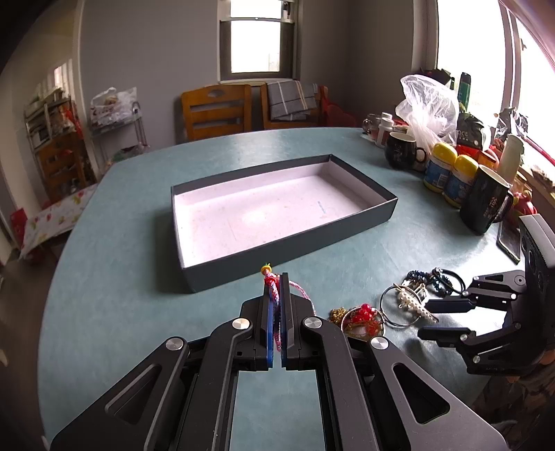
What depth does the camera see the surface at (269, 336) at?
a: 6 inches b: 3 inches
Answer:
b
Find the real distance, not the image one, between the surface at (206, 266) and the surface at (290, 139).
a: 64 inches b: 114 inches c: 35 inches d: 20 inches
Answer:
d
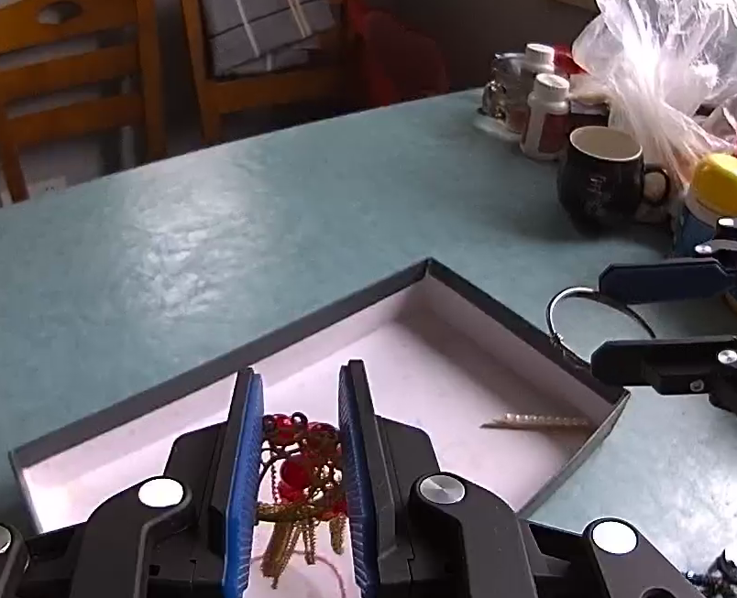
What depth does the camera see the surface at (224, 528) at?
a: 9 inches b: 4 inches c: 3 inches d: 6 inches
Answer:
c
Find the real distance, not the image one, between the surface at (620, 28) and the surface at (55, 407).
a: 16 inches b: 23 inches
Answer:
b
